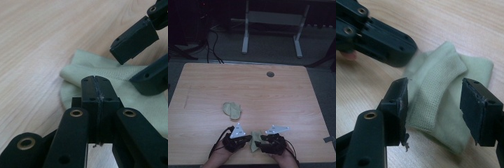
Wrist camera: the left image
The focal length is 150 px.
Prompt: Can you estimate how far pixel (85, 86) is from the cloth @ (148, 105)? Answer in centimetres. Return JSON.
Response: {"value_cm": 4.5}

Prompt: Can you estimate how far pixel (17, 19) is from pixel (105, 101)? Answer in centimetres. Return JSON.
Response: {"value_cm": 16.9}

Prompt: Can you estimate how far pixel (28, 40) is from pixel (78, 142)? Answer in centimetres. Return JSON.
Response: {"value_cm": 14.6}

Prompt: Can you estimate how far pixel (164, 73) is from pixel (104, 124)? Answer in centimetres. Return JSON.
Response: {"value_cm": 5.5}

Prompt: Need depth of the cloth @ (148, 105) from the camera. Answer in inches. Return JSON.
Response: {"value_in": 4.0}

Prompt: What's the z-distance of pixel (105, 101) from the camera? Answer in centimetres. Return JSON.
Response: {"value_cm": 7.5}

